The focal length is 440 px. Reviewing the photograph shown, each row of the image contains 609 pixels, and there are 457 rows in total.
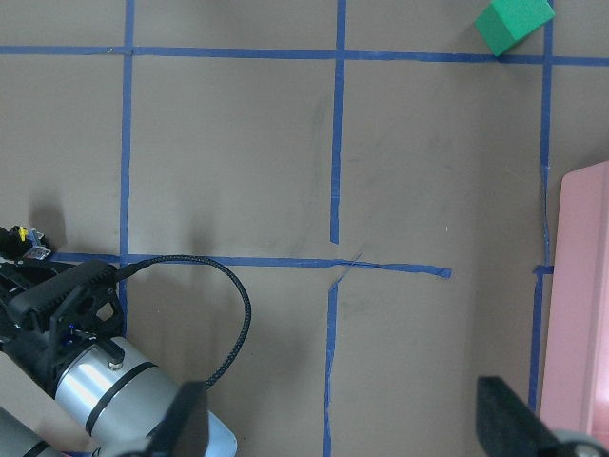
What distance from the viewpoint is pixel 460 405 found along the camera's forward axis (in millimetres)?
513

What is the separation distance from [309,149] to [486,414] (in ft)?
1.308

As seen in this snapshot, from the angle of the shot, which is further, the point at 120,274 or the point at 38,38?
the point at 38,38

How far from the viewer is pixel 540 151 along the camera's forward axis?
500 mm

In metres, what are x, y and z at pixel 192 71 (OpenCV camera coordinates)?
(-0.128, -0.180, 0.502)

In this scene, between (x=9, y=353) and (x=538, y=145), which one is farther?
(x=538, y=145)

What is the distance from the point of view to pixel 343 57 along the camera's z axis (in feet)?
1.638

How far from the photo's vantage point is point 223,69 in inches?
19.74

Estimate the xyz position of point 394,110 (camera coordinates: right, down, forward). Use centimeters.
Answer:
(10.1, -13.5, 50.1)

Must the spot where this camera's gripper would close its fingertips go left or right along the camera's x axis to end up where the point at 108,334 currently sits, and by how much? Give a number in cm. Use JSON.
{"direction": "left", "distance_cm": 18.9}

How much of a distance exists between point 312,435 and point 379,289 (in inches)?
7.40

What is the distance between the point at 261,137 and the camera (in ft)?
1.653

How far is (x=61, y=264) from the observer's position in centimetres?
43.3

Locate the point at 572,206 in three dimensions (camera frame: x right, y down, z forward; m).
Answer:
(0.287, -0.025, 0.474)

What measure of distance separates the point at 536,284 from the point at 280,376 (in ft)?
1.028

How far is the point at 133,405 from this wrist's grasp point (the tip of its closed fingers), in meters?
0.266

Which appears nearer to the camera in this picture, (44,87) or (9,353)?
(9,353)

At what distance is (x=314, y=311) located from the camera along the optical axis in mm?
511

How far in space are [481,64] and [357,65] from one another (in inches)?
5.49

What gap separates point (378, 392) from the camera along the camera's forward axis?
513 millimetres

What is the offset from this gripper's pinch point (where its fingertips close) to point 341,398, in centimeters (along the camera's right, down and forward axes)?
(2.9, 13.8, 35.3)

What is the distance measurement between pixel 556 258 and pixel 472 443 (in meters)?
0.235

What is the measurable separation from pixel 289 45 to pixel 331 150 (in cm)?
12.8

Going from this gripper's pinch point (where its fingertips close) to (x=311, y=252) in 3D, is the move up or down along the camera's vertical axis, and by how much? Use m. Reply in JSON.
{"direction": "up", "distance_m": 0.031}

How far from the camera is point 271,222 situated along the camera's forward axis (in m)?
0.507
